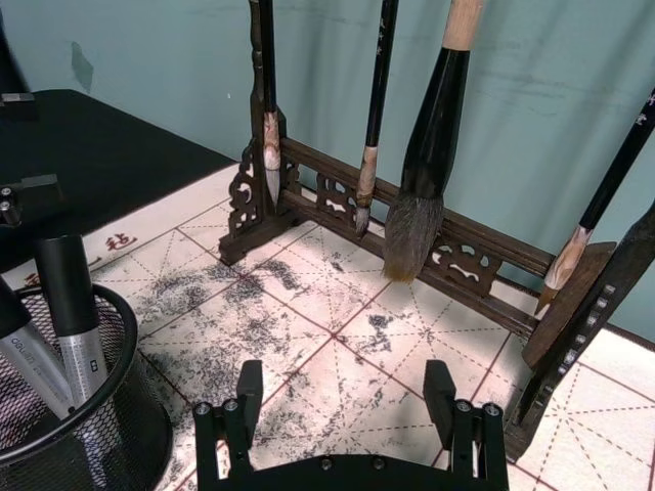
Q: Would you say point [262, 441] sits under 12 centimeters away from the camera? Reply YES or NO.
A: NO.
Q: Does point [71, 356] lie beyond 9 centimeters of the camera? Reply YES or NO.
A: YES.
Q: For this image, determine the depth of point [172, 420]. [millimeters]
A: 242 millimeters.
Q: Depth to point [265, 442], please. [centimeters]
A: 23.4 centimeters.
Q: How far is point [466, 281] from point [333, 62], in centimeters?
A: 23.1 centimeters.
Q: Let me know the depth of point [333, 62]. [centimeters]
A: 36.0 centimeters.
